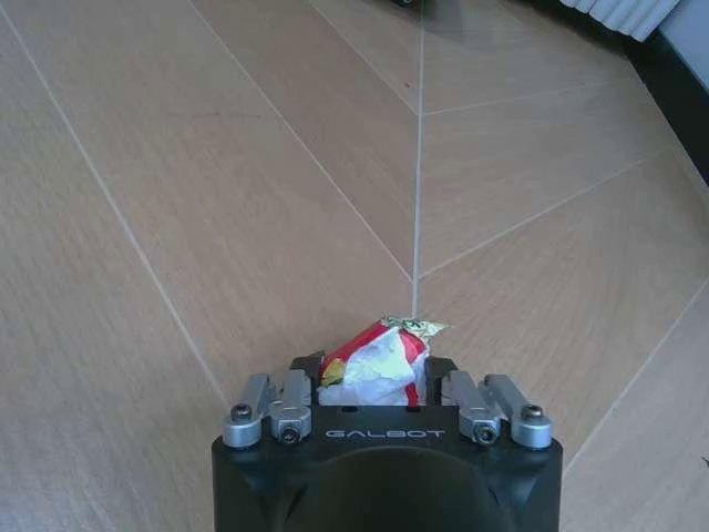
The surface at (x=704, y=216) is how far from the camera?
~520 millimeters
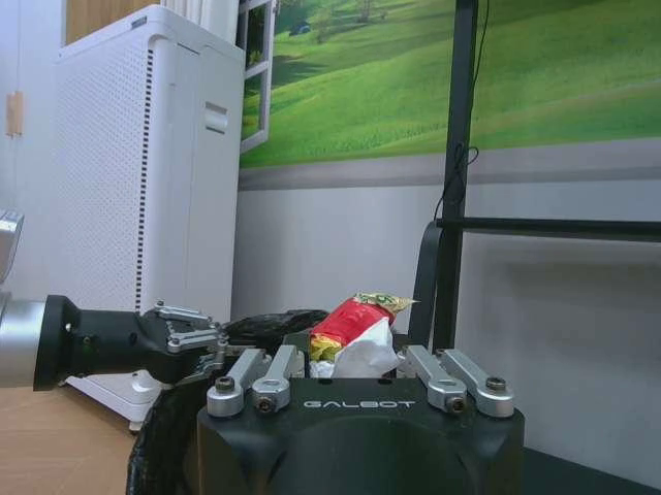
The surface at (x=388, y=195) is how far from the camera?
~1162 millimeters
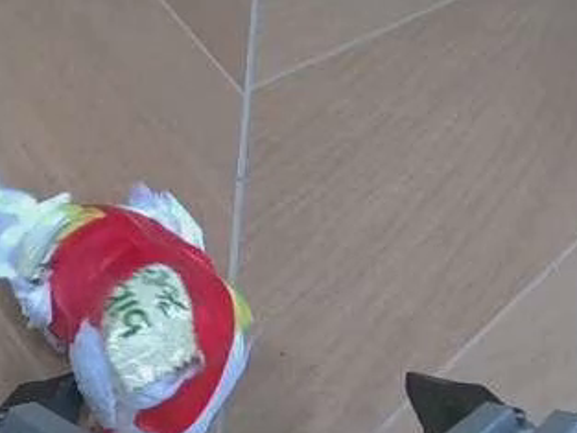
The surface at (x=301, y=286) is how far from the camera?
~280 millimeters
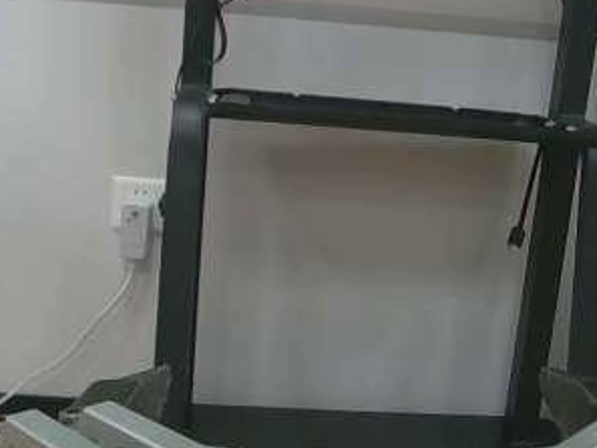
The surface at (x=511, y=420) is how far from the camera?
~1209 millimeters
